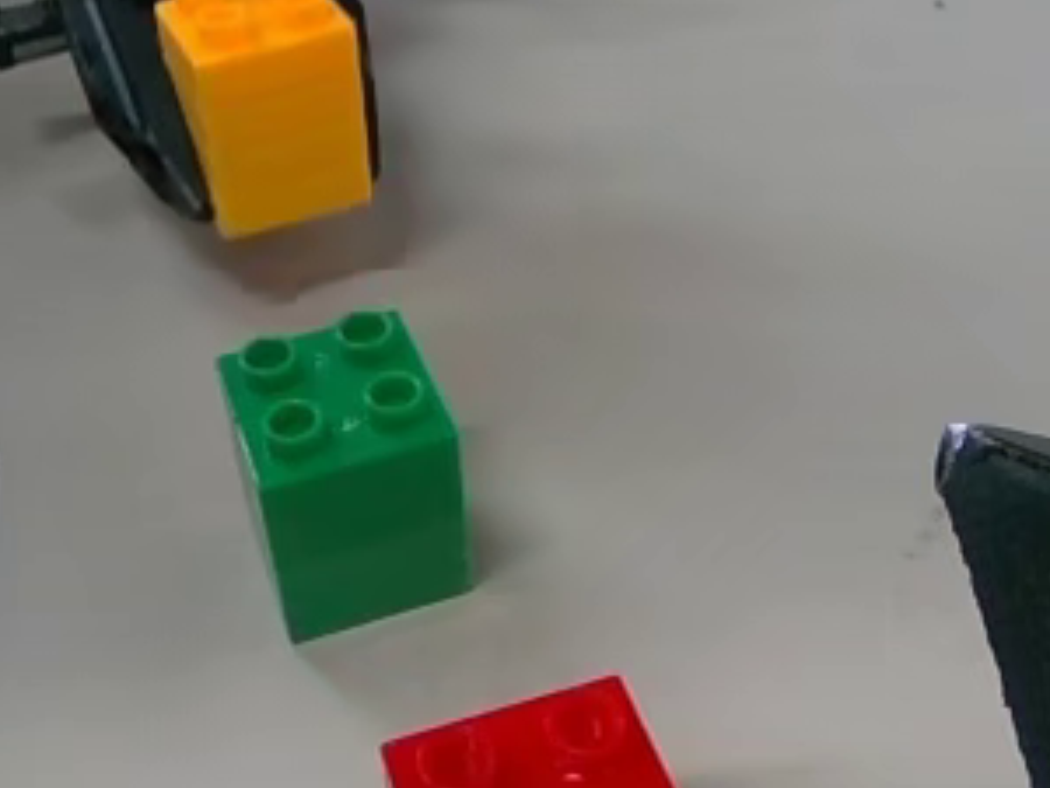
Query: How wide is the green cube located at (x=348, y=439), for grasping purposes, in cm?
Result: 3.0 centimeters
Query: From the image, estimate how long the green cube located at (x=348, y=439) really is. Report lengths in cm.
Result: 4.5 centimeters
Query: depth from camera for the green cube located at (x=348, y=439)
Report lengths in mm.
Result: 200 millimeters
